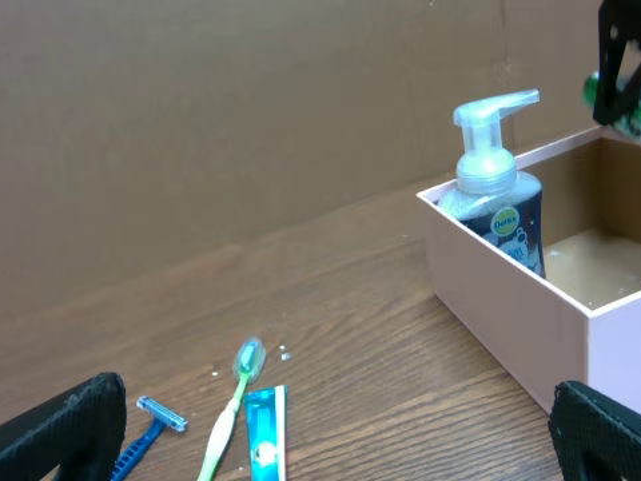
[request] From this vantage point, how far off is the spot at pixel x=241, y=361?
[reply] 38.1 cm
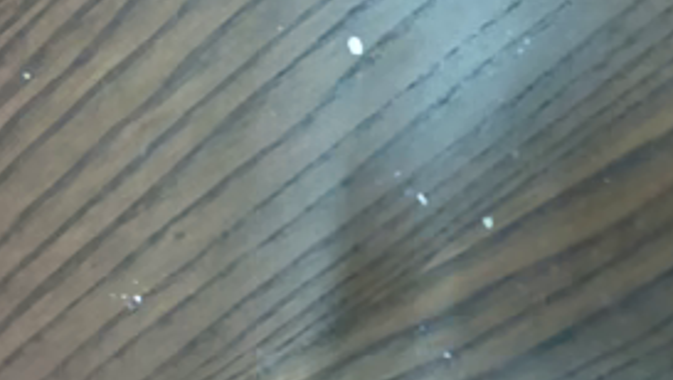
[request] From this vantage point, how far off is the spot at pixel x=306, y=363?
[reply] 20.8 cm
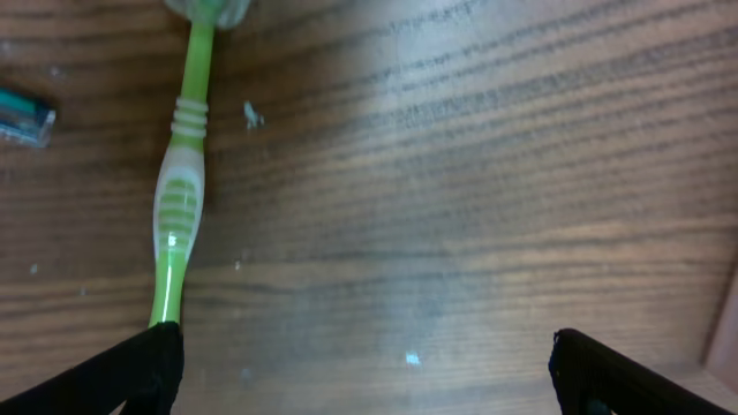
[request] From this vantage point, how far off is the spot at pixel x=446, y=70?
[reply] 11.7 cm
